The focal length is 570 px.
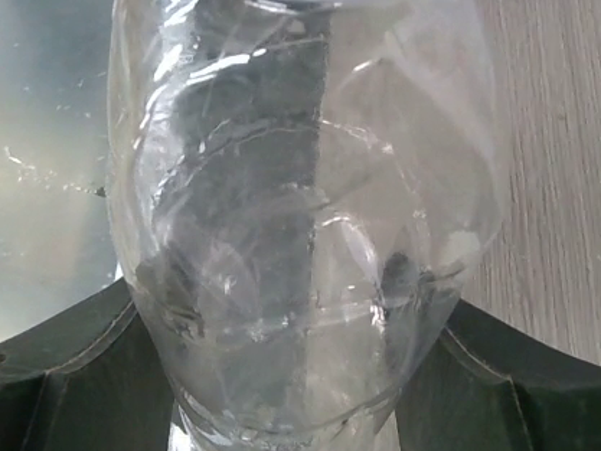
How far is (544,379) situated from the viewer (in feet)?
0.224

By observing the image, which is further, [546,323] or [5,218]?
[5,218]

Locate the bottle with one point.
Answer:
(294, 209)

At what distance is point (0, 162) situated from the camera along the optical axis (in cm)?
40.5

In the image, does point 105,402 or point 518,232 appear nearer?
point 105,402

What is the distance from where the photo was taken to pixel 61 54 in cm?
42.6

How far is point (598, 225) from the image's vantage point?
13.07 inches

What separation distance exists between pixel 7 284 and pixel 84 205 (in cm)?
7.2

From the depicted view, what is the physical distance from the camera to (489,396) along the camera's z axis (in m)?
0.068

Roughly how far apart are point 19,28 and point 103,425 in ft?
1.472

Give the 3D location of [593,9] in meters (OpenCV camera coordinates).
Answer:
(0.198, -0.146, 0.373)

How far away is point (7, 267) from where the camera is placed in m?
0.379

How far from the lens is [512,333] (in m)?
0.091

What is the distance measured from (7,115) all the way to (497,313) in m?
0.370

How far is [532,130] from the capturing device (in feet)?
1.164

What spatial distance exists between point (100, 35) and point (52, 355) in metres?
0.403

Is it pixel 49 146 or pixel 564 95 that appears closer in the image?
pixel 564 95

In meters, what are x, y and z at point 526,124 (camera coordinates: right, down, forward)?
(0.144, -0.064, 0.356)
